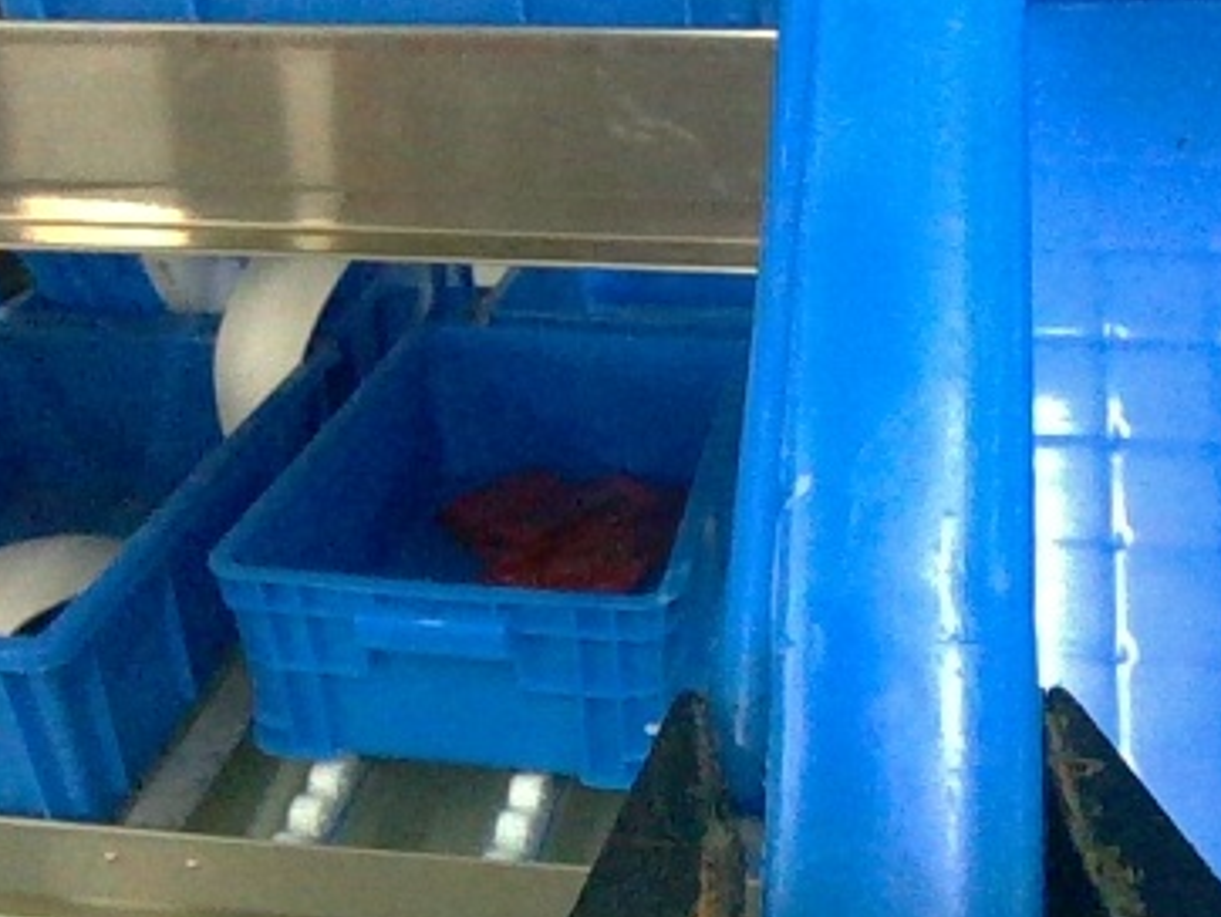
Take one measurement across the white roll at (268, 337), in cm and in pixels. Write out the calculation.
Physical span ≈ 7.5 cm
Edges: (228, 318), (301, 354)
Span in the image = √((301 − 228)² + (354 − 318)²) = 81 px
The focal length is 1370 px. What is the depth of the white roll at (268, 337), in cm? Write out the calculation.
Depth = focal length × physical span ÷ span in the image = 1370 × 7.5 ÷ 81 = 126.9 cm
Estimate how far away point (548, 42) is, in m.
0.484
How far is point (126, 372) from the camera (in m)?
1.255
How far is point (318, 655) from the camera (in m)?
0.934
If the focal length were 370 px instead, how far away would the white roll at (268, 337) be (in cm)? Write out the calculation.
Depth = focal length × physical span ÷ span in the image = 370 × 7.5 ÷ 81 = 34.3 cm
